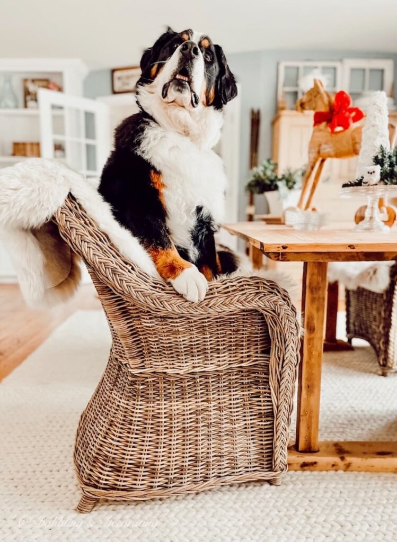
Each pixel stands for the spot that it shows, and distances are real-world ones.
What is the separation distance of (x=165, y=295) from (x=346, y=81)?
405 cm

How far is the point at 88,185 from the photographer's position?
94 cm

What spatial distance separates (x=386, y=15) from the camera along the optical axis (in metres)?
3.22

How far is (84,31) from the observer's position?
11.3ft

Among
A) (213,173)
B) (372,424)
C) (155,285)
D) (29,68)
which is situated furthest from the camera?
(29,68)

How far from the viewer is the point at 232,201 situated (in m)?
4.24

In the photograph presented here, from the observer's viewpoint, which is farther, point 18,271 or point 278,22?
point 278,22

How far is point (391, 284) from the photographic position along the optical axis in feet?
5.63

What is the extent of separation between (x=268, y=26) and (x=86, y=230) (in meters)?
3.36

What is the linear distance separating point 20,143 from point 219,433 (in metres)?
4.02

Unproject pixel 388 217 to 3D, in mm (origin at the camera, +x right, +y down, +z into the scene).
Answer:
(737, -208, 1571)

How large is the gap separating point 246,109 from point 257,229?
9.77 feet

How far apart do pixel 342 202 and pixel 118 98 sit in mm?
2548

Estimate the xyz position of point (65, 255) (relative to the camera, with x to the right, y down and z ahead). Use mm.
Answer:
(-344, -40, 1050)

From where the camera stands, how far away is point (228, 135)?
4.20 m

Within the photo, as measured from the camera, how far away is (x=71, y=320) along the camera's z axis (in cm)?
263

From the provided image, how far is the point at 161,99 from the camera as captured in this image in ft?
3.48

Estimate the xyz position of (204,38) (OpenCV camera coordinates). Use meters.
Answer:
(0.02, -0.64, 1.12)

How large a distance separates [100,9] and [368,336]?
2.97 m

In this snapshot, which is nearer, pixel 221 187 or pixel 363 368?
pixel 221 187

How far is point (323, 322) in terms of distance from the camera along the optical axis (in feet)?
3.55

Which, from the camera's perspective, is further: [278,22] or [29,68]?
[29,68]

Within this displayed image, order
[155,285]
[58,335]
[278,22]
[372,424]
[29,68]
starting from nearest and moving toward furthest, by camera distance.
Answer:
[155,285]
[372,424]
[58,335]
[278,22]
[29,68]
